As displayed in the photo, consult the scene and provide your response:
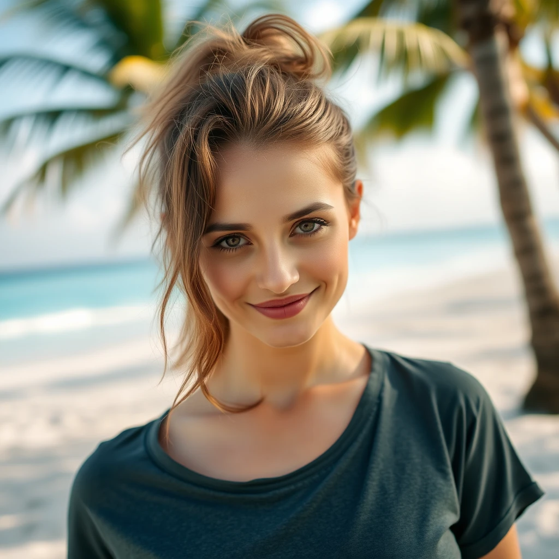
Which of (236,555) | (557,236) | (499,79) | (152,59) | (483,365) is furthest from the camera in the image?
(557,236)

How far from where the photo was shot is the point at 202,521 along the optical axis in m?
1.23

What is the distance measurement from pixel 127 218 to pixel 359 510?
8.64 metres

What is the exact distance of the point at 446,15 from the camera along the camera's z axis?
730 centimetres

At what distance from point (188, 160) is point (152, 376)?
7.14m

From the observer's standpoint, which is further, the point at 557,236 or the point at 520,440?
the point at 557,236

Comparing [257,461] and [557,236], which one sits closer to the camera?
[257,461]

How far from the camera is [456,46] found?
595 centimetres

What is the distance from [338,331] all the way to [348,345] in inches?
1.8

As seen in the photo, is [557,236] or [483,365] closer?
[483,365]

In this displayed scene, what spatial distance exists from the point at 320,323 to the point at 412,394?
12.1 inches

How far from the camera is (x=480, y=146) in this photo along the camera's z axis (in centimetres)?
1073

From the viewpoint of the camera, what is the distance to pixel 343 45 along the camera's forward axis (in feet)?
16.9

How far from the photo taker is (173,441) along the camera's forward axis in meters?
1.42

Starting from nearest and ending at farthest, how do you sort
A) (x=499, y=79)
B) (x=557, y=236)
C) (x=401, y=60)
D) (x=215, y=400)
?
(x=215, y=400)
(x=499, y=79)
(x=401, y=60)
(x=557, y=236)

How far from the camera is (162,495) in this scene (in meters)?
1.28

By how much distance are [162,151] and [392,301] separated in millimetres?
13237

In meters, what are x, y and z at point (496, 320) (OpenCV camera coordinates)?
(3.82, 0.72, 9.78)

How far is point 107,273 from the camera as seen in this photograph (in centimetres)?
3694

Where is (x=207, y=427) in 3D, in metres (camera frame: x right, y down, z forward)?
(-0.19, 0.38, 1.43)

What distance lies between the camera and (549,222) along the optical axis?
5341 centimetres

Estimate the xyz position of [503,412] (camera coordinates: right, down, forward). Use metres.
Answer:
(2.02, 1.20, 5.00)

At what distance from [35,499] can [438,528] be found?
4065 mm
